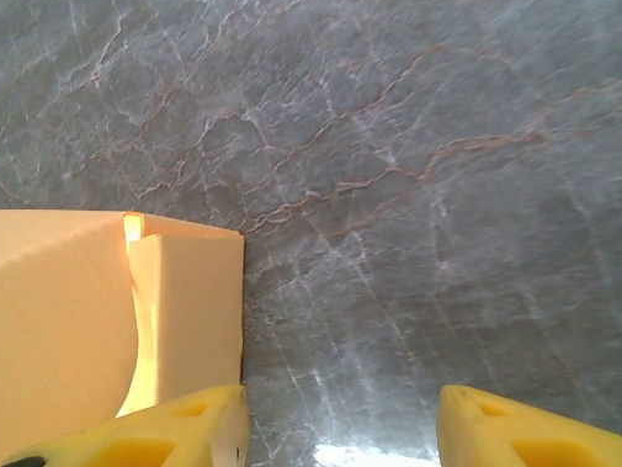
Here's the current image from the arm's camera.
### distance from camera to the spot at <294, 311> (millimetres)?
approximately 141mm

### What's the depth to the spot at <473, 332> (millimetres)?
approximately 116mm

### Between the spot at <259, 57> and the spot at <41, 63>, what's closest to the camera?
the spot at <259, 57>

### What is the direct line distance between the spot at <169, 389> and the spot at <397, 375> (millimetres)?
approximately 57mm

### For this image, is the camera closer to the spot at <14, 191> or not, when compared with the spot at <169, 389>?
nope

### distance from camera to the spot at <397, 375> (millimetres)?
approximately 126mm

